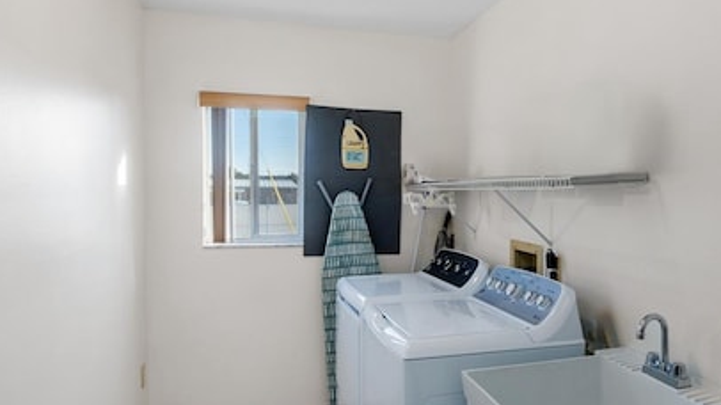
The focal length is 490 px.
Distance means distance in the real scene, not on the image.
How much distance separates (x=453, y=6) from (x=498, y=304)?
1571 mm

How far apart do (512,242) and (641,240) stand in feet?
2.77

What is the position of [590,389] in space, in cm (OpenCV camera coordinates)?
(73, 60, 148)

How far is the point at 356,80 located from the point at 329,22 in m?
0.37

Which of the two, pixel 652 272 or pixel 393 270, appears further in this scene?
pixel 393 270

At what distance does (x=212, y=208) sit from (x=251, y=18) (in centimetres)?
111

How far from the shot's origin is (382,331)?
1752 mm

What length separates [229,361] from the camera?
9.54ft

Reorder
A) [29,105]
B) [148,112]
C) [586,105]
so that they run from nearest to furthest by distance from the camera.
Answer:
[29,105] < [586,105] < [148,112]

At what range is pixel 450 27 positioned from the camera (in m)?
2.87

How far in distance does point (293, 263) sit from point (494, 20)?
69.7 inches

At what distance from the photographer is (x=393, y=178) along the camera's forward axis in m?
3.03

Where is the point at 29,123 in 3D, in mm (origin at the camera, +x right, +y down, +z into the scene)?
(-864, -210, 1407)

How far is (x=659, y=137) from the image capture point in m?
1.40

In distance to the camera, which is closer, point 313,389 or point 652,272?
point 652,272

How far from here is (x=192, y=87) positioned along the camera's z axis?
2837 mm

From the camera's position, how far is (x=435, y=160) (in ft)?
10.1

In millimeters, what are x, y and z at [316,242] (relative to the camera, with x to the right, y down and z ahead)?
(-243, 236, 2945)

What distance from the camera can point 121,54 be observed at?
234 centimetres

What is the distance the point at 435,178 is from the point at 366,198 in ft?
1.51

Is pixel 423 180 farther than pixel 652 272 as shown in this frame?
Yes

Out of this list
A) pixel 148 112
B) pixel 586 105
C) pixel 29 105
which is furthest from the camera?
pixel 148 112

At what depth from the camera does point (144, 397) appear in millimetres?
2799
